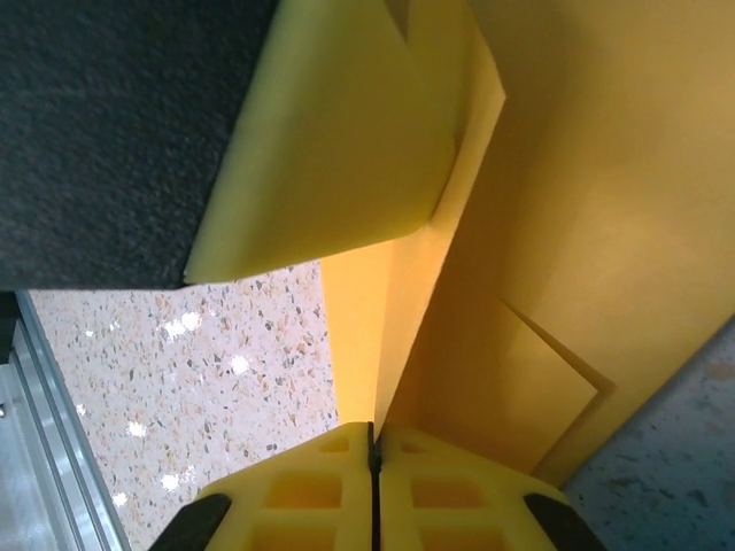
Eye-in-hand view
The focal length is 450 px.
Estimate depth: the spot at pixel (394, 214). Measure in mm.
That's 64 mm.
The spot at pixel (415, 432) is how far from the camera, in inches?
It's 3.3 in away.
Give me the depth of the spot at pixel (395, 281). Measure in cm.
The depth is 9.5 cm.
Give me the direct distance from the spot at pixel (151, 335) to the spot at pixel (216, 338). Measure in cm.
~4.7 cm
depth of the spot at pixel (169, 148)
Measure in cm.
The spot at pixel (169, 148) sits about 4.0 cm away.
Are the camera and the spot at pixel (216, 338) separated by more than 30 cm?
no
